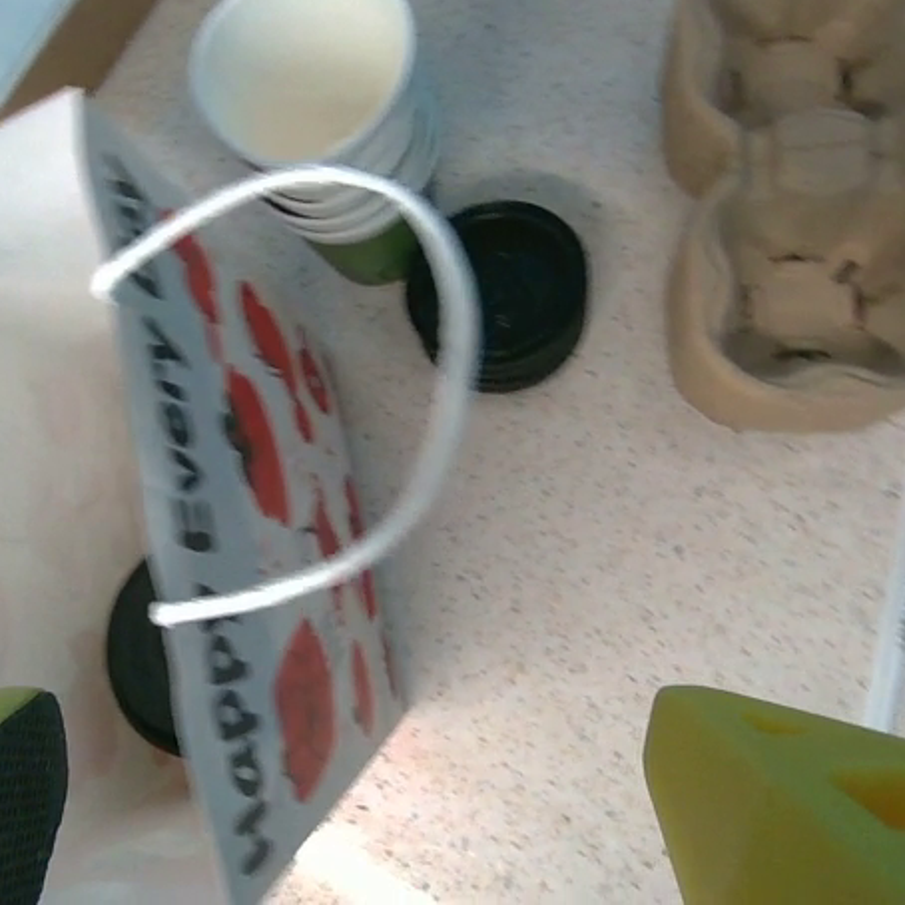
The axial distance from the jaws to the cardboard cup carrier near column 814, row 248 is 277 mm.
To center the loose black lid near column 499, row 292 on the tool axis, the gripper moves 79 mm right and 38 mm down.
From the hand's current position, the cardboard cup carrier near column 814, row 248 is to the right.
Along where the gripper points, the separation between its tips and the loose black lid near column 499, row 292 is 320 mm.
